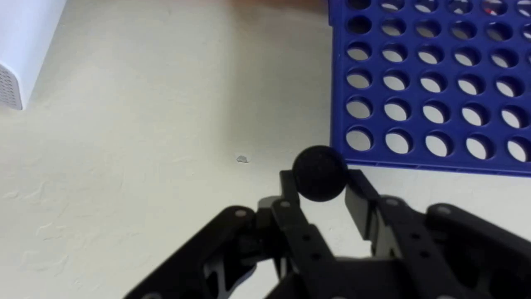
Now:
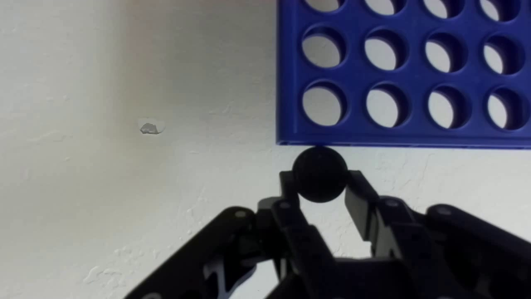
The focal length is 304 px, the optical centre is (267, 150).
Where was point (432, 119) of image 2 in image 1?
[429, 150]
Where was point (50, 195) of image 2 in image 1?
[180, 196]
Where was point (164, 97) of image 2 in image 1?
[252, 139]
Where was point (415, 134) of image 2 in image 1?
[418, 158]
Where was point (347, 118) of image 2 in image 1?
[374, 147]
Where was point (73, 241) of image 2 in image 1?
[190, 228]
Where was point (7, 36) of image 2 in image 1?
[167, 100]
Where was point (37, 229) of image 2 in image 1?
[170, 217]
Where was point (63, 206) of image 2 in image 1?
[186, 204]
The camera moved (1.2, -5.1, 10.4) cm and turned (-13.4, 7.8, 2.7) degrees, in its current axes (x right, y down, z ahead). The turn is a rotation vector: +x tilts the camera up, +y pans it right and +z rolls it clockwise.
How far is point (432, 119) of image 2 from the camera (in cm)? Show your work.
In image 1: (429, 150)
Lens distortion: small
With the camera's turn undone = (429, 150) rotated by (13.4, -7.8, -2.7) degrees = (381, 73)
Parallax in x = 381 - 432 = -51 px
Pixels from centre = 381 - 267 = 114 px
Depth = (focal length * move right - pixels from centre * move ahead) / parallax = (304 * 1.2 - 114 * 10.4) / (-51) = (364.8 - 1185.6) / (-51) = -820.8 / (-51) = 16.1 cm
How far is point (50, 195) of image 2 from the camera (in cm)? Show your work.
In image 1: (180, 196)
Lens distortion: small
With the camera's turn undone = (180, 196) rotated by (13.4, -7.8, -2.7) degrees = (135, 130)
Parallax in x = 135 - 50 = 85 px
Pixels from centre = 135 - 267 = -132 px
Depth = (focal length * move right - pixels from centre * move ahead) / parallax = (304 * 1.2 - (-132) * 10.4) / 85 = (364.8 - (-1372.8)) / 85 = 1737.6 / 85 = 20.4 cm
